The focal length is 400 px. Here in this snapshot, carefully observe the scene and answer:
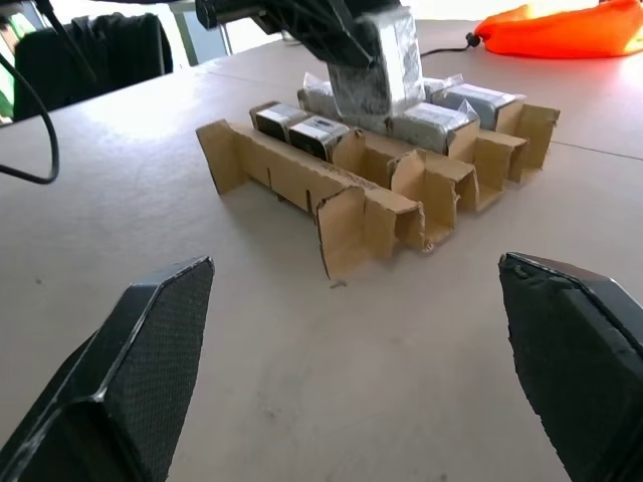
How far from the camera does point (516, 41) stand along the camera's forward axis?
442mm

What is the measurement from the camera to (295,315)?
7.34 inches

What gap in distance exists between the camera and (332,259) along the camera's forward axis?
199 mm

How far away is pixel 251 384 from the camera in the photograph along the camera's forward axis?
16.0 cm

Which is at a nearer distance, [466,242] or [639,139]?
[466,242]

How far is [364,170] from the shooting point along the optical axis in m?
0.250

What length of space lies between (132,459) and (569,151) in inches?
12.11

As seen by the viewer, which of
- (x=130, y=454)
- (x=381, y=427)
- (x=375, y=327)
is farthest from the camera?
(x=375, y=327)

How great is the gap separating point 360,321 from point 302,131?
0.423 ft

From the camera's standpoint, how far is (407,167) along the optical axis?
0.676 feet

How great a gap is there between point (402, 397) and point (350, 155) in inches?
5.74

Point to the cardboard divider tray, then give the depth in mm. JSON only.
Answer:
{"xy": [366, 206], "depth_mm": 199}

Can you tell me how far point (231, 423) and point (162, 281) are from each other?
93 millimetres

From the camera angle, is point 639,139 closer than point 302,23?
No

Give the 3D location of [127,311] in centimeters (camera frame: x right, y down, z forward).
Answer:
(-3.3, 1.2, 6.8)

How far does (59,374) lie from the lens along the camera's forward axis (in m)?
0.059

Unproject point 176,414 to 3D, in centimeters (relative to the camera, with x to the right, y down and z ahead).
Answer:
(-2.7, 3.4, 7.6)

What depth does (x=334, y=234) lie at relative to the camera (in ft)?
0.632
